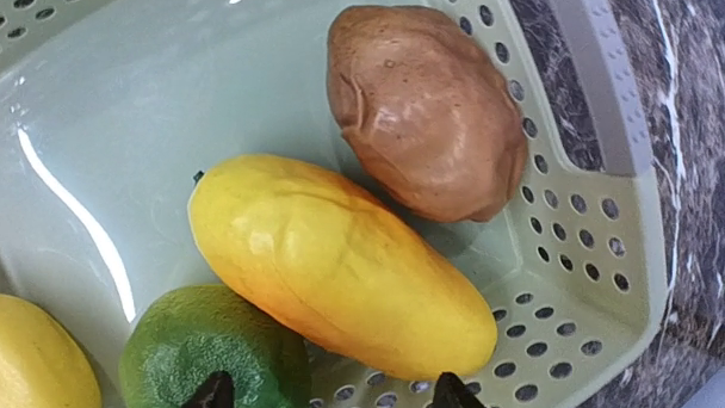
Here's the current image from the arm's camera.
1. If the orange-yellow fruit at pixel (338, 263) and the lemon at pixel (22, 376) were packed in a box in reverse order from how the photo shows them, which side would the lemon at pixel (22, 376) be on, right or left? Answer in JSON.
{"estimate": "right"}
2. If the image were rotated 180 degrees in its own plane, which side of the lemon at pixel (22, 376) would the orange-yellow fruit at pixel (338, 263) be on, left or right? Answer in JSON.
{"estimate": "left"}
